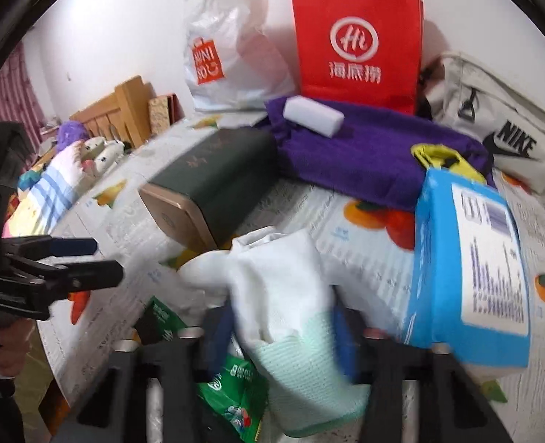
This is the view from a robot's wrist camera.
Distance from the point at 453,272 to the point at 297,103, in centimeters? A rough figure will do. 31 centimeters
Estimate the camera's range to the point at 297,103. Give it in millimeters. 310 millimeters
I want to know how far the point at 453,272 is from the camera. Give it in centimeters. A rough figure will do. 9 centimeters
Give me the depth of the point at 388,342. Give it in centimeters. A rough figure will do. 7 centimeters
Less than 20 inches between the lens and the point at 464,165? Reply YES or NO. YES
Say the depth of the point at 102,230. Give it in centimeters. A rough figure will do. 24 centimeters
